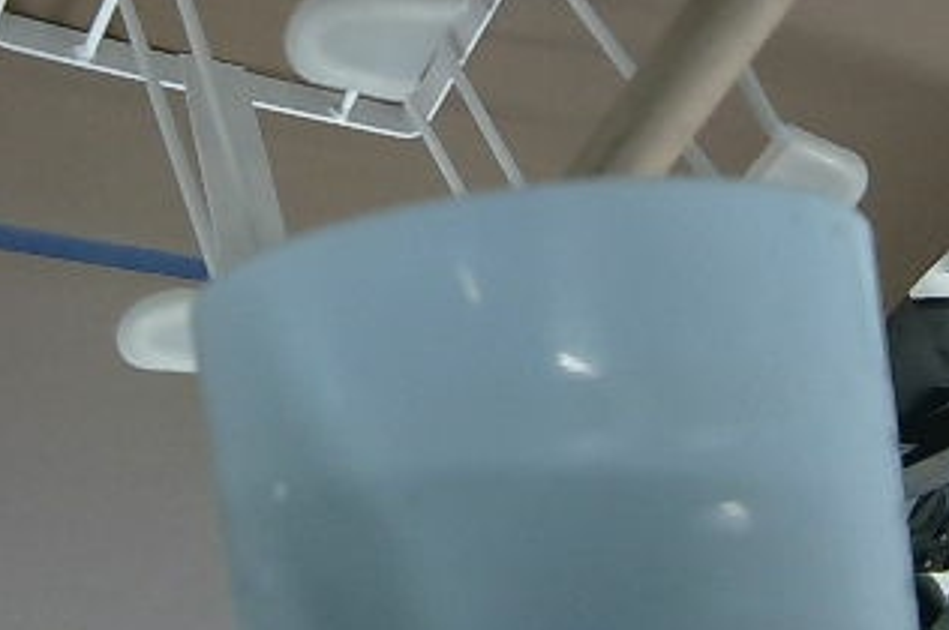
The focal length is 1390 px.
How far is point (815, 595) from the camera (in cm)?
10.9
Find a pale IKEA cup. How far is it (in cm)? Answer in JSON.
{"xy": [554, 436], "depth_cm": 10.3}
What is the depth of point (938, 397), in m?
0.745
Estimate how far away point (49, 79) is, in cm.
39.1
